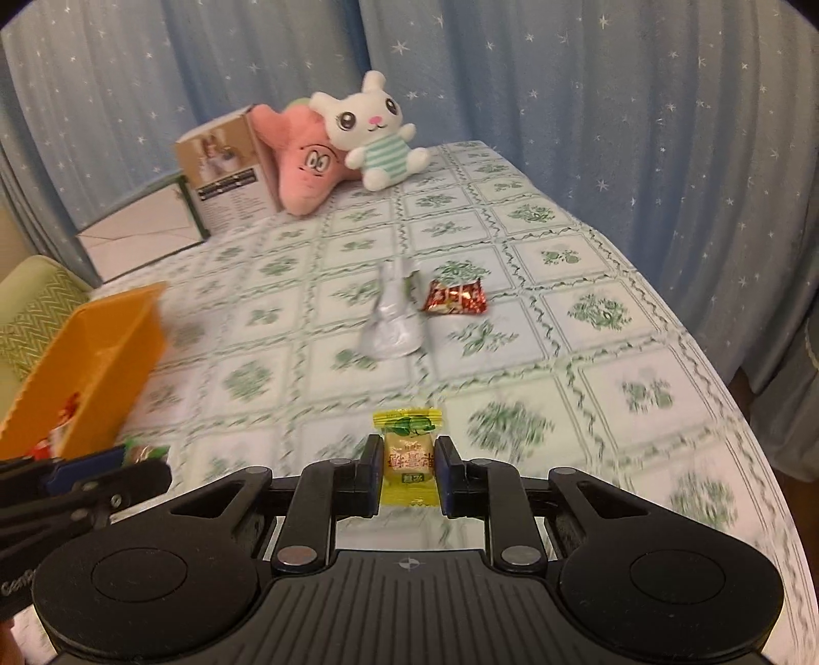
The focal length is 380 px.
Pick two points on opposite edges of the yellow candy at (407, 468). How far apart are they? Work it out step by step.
Real size ≈ 3.9 cm
Endpoints: (407, 408), (407, 507)
Size in pixels = 507 - 408 = 99 px
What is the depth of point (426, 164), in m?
0.522
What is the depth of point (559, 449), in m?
0.215
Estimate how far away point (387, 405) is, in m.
0.265
